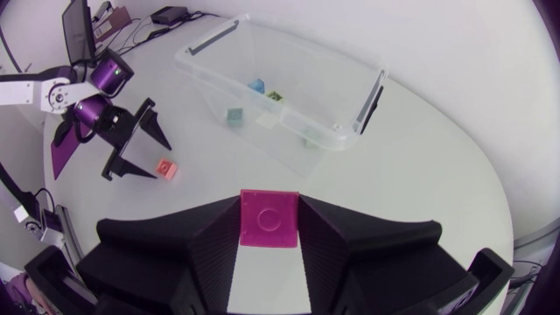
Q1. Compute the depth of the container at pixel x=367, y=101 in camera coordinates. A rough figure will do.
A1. 21 cm.

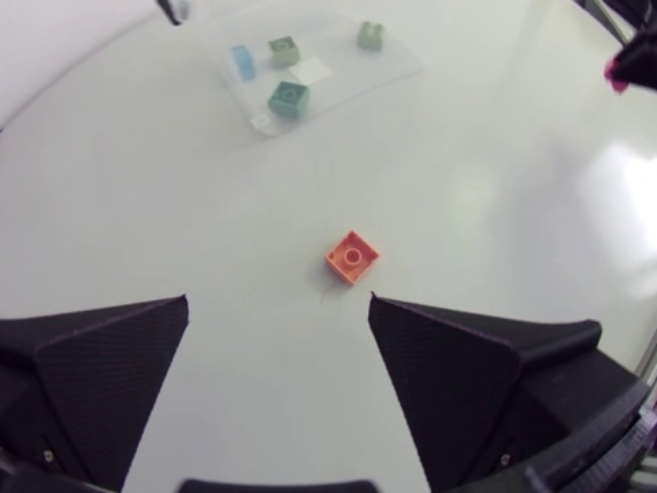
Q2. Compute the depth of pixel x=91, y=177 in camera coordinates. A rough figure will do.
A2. 29 cm.

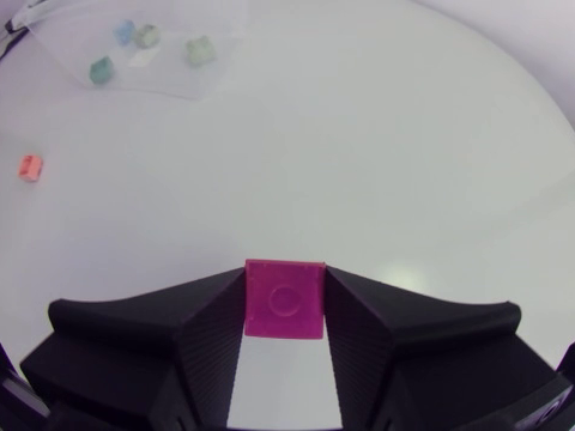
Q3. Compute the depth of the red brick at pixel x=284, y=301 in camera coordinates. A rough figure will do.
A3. 10 cm.

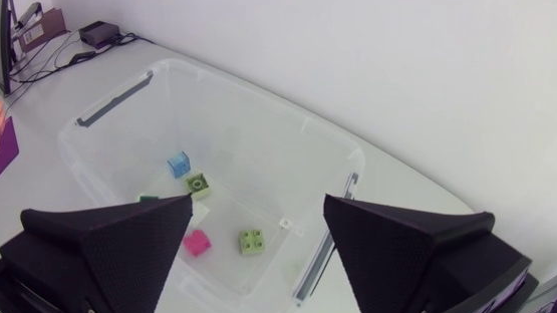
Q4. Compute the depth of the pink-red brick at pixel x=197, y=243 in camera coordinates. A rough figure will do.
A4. 27 cm.

